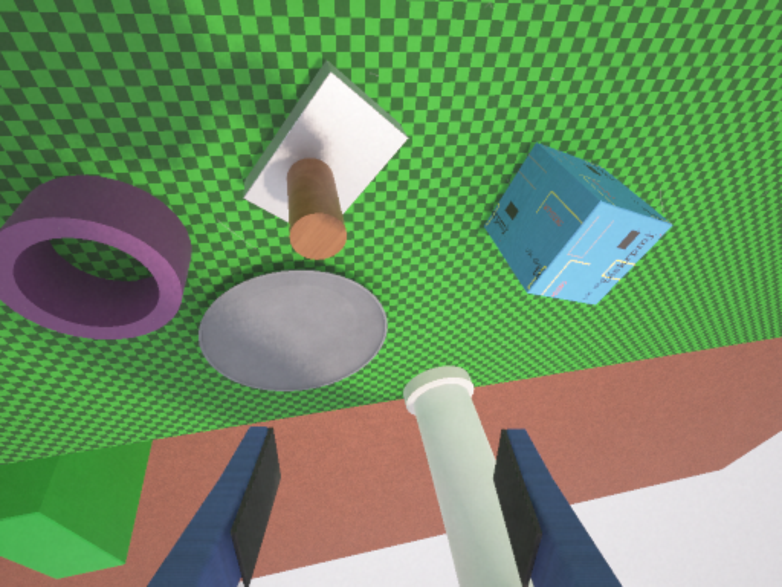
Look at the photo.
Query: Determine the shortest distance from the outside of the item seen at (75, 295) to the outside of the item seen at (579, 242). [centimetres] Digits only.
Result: 23.7
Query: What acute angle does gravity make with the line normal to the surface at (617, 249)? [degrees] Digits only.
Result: 0
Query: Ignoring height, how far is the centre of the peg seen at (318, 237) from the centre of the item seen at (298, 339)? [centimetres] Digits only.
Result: 17.0
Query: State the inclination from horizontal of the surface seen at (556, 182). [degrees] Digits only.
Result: 90
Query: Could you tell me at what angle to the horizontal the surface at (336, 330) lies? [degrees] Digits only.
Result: 0
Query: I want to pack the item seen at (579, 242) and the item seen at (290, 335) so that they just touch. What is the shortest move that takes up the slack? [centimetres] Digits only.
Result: 11.3
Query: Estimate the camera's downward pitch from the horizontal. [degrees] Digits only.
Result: 44
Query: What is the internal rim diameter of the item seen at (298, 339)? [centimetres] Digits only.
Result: 16.7
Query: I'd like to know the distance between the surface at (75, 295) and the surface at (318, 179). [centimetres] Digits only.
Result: 20.0
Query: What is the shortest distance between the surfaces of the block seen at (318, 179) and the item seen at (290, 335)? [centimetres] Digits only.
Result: 3.7
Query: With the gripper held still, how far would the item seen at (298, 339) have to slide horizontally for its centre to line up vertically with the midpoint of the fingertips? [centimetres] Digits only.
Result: 18.3
